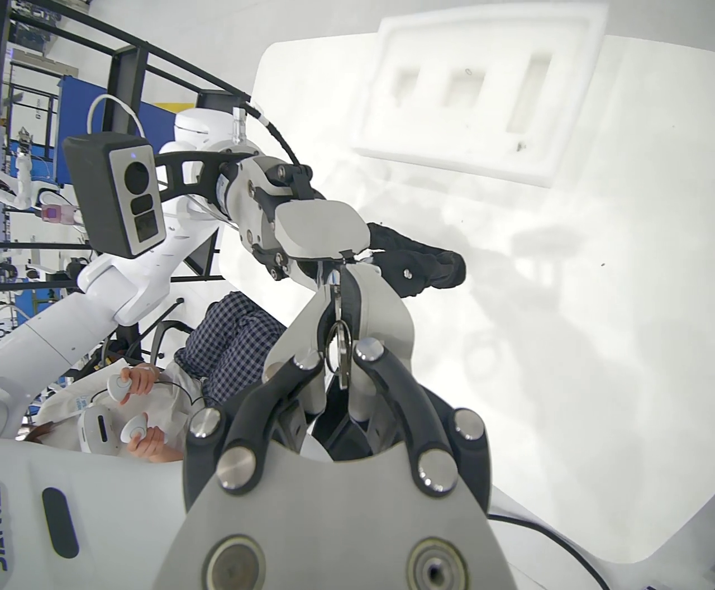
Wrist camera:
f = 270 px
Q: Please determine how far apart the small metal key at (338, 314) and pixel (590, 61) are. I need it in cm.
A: 41.2 centimetres
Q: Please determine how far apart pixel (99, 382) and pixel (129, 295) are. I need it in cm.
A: 66.3 centimetres
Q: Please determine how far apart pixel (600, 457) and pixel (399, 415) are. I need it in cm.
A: 43.3 centimetres
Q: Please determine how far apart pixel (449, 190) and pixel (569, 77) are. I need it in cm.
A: 18.7 centimetres
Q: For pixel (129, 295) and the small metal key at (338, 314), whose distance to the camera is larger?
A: Pixel (129, 295)
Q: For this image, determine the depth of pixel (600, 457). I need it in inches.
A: 12.0 inches
